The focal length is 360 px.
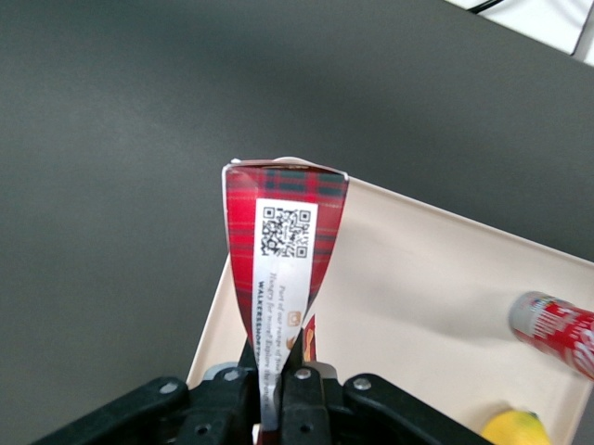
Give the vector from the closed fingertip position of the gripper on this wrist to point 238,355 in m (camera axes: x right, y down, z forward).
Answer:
(-0.045, 0.069, 0.175)

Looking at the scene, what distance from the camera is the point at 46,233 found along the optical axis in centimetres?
32.1

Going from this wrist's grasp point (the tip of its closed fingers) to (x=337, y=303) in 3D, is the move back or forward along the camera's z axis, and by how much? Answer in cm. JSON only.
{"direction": "forward", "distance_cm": 18.0}

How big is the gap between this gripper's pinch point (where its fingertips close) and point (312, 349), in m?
0.09

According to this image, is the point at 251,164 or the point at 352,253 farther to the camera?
the point at 352,253

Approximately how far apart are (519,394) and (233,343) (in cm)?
29.3

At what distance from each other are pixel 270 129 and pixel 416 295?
210mm

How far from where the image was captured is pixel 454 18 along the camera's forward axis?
1.106 ft

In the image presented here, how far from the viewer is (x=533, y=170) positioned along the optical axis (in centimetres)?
35.1

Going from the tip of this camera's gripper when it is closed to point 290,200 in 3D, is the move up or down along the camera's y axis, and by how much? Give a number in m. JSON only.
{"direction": "up", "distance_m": 0.060}

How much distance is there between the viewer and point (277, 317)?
0.363 ft

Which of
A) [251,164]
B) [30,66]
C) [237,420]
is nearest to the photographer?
[237,420]

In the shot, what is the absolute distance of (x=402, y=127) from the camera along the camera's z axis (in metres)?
0.34

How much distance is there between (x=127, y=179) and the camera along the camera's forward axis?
0.32 metres

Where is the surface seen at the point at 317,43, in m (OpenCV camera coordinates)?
(0.017, -0.169, 0.329)

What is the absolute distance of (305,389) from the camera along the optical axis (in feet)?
0.35

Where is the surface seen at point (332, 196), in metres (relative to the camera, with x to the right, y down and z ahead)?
(0.010, -0.010, 0.111)

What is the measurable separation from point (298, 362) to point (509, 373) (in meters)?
0.33

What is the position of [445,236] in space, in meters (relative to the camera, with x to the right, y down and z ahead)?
(0.141, 0.009, 0.348)

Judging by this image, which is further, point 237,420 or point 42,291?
point 42,291

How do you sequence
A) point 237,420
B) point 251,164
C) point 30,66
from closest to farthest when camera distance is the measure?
point 237,420 → point 251,164 → point 30,66

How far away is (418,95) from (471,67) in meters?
0.06

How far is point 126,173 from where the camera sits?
32.3 centimetres

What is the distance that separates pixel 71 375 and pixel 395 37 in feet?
1.43

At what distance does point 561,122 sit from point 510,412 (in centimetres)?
29.3

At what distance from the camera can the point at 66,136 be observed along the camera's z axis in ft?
1.04

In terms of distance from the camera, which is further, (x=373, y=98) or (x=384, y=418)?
(x=373, y=98)
